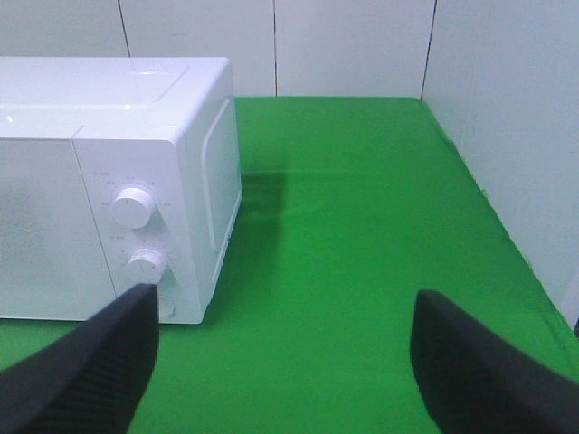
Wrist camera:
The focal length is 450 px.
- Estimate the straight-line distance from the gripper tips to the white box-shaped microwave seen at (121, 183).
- 35.4 cm.
